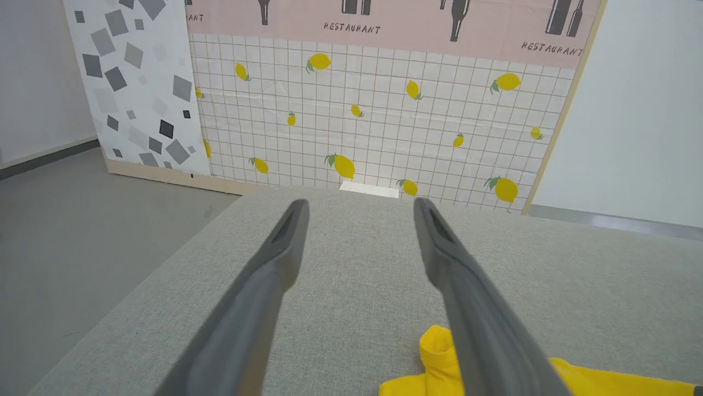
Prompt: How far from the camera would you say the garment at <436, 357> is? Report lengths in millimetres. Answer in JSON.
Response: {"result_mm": 209}

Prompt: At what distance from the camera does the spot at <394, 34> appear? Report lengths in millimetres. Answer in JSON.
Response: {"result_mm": 802}

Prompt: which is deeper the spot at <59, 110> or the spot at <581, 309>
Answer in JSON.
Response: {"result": "spot at <59, 110>"}

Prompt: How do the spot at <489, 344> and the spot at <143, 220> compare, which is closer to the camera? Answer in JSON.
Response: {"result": "spot at <489, 344>"}

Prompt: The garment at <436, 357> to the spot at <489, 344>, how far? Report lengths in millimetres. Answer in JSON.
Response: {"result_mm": 190}

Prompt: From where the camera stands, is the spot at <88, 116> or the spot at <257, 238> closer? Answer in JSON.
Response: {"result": "spot at <257, 238>"}

